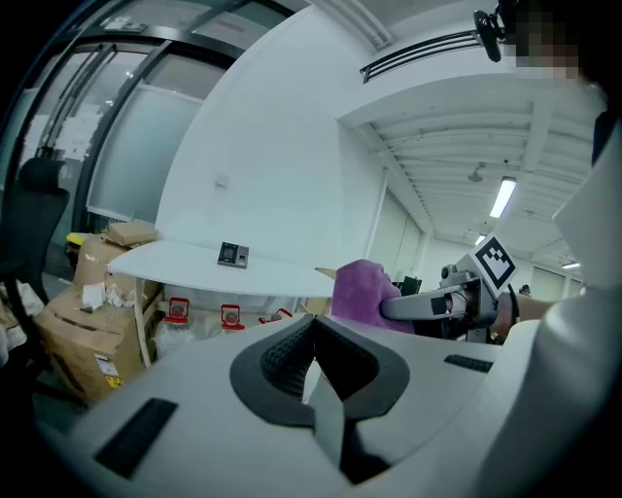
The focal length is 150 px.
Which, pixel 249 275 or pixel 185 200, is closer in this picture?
pixel 249 275

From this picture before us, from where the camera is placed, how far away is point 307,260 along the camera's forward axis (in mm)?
1549

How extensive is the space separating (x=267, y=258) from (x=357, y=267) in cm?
116.7

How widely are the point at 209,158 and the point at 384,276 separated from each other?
49.04 inches

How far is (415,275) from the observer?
3.969 meters

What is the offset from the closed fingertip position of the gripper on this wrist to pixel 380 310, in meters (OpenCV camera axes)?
(0.083, 0.030, 0.069)

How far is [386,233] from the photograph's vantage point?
2.896 m

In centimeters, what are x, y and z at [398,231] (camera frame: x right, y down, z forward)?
(213.0, -44.2, 331.3)

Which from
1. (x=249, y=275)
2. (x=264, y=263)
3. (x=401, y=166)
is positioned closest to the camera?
(x=249, y=275)

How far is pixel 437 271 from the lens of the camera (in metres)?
4.130

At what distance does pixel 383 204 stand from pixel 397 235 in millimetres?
1104

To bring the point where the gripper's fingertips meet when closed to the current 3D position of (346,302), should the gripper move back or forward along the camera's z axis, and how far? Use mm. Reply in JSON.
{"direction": "forward", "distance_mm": 84}

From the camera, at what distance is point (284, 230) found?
1.309 metres

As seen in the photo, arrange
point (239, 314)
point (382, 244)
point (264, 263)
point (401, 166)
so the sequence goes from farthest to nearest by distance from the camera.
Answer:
1. point (382, 244)
2. point (401, 166)
3. point (264, 263)
4. point (239, 314)

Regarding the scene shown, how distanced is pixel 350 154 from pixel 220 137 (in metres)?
1.434

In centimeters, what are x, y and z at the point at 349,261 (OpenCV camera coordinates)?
(51.4, 17.3, 202.0)

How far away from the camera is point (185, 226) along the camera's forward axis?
32.54 inches

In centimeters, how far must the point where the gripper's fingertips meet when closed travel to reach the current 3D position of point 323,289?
72.0

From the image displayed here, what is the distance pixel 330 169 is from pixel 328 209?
1.453ft

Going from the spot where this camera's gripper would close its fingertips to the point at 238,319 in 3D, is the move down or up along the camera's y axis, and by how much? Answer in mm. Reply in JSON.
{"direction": "down", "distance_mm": 347}

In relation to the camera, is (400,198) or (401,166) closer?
(401,166)

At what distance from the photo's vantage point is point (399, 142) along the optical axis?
5.414 feet

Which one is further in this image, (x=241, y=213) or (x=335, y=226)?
(x=335, y=226)

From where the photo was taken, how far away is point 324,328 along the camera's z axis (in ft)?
0.305

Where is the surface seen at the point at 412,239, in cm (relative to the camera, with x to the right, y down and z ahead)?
(316.3, -28.9, 413.0)

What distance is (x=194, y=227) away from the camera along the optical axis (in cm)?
87.0

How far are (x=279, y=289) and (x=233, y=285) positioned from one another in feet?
0.644
